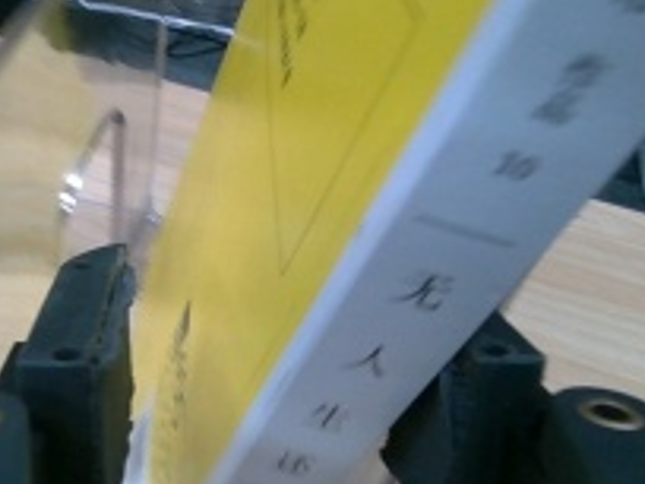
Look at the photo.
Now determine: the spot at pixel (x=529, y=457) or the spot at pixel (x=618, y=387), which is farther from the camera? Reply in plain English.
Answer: Ranking the spot at pixel (x=529, y=457) and the spot at pixel (x=618, y=387) by depth, the farther comes out as the spot at pixel (x=618, y=387).
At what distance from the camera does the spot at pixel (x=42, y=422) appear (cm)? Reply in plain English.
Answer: The spot at pixel (x=42, y=422) sits 6.9 centimetres from the camera.
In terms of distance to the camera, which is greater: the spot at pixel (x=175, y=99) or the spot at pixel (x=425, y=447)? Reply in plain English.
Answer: For the spot at pixel (x=175, y=99) versus the spot at pixel (x=425, y=447), the deeper object is the spot at pixel (x=175, y=99).
